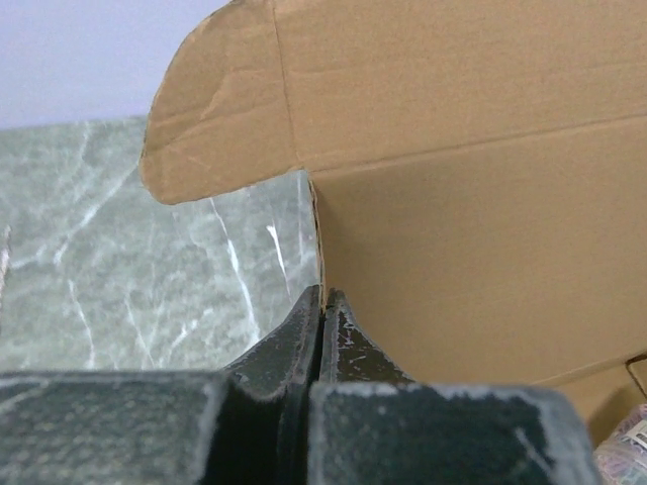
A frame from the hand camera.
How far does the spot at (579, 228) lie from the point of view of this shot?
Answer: 204 millimeters.
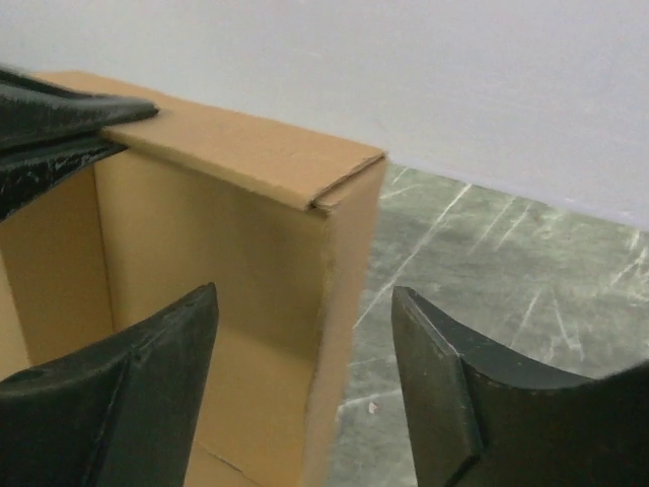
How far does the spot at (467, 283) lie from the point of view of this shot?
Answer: 402 millimeters.
